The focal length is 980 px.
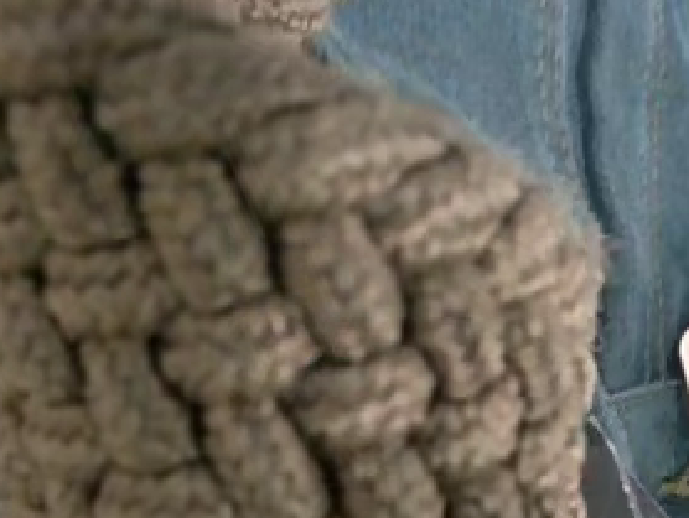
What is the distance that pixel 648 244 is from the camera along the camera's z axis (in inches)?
8.68

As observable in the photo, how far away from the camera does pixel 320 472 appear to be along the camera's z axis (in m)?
0.053

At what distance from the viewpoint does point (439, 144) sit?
0.056 metres

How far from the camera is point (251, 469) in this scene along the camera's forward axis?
53mm

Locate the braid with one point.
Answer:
(194, 360)

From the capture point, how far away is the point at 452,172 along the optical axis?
0.182 ft

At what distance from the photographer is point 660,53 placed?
0.224 meters

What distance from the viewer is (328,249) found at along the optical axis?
0.053m

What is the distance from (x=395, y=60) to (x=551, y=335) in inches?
4.33

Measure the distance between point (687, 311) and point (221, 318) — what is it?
0.197 metres

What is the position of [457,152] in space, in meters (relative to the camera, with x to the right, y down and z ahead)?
(0.006, -0.006, 0.056)

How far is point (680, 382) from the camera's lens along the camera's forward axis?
0.216 m

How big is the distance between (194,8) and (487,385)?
0.026m

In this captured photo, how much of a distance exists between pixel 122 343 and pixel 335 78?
0.019m

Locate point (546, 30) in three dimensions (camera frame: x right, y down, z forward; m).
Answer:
(0.039, -0.043, 0.190)
